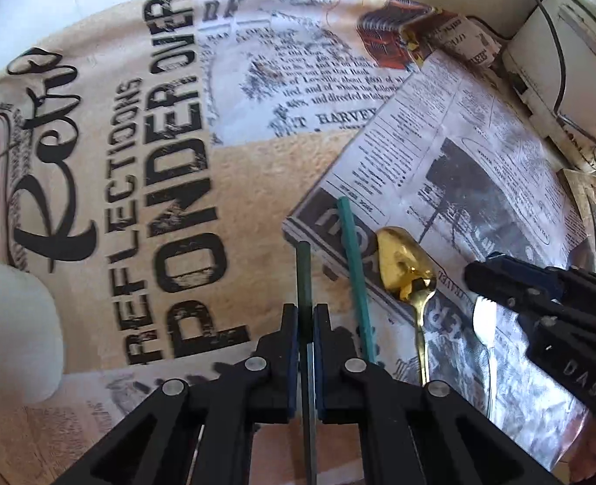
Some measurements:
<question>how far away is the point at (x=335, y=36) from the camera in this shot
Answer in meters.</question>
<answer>The camera is 0.204 meters from the point at (x=335, y=36).</answer>
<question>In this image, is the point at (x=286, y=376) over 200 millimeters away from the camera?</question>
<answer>no</answer>
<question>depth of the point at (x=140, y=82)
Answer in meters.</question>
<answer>Around 0.161 meters.</answer>
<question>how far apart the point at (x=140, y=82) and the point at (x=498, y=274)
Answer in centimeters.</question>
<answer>Somewhere around 28.0 centimeters.</answer>
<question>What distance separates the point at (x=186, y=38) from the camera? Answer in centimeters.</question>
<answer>That's 18.0 centimeters.</answer>
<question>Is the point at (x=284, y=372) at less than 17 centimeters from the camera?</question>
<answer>yes</answer>
